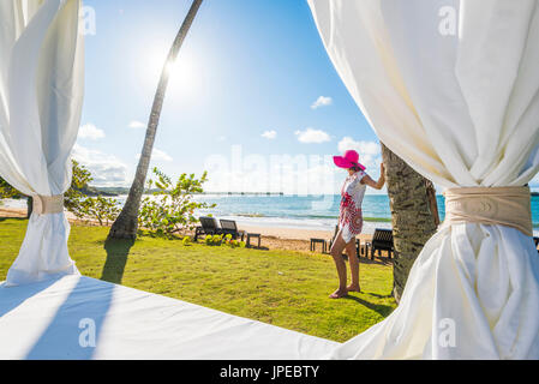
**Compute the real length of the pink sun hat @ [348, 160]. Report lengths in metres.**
It's about 0.37 meters long.

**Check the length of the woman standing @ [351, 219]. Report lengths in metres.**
around 1.67 meters

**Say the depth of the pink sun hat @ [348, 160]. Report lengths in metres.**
I'd say 3.61 meters.

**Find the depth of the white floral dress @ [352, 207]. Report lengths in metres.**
3.52 meters, roughly.

